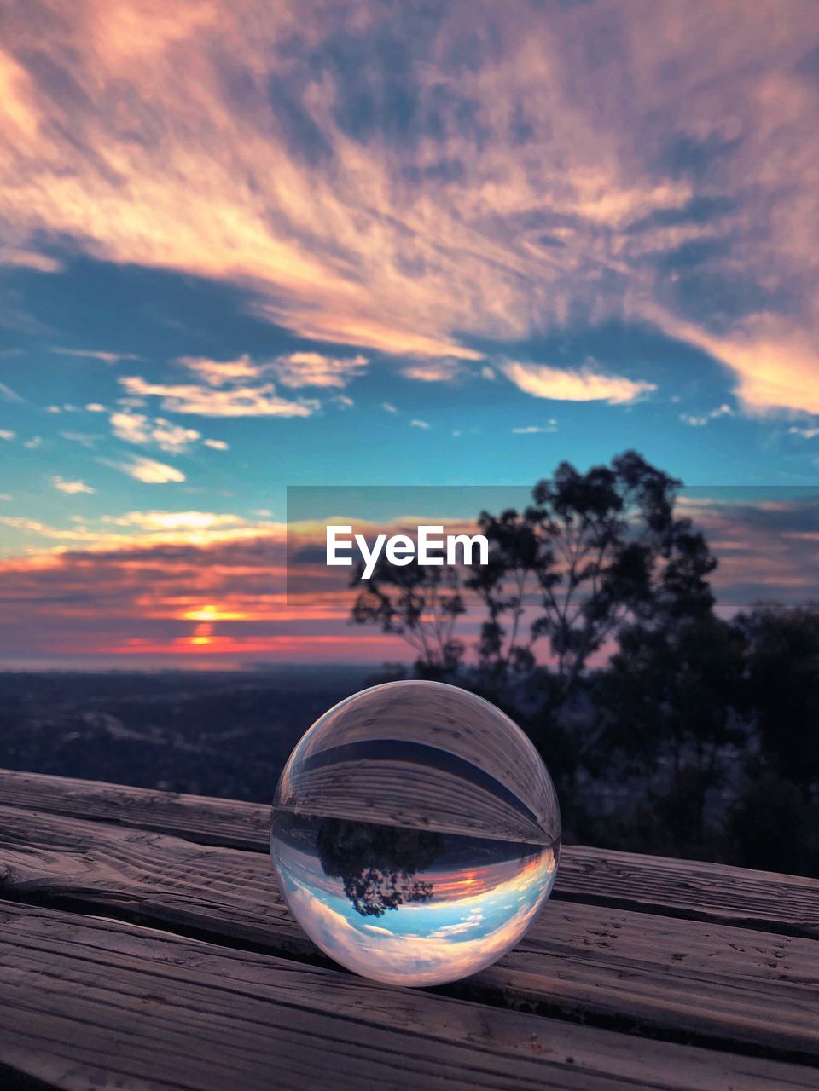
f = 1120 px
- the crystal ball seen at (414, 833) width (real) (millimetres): 80
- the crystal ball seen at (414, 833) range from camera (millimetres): 294
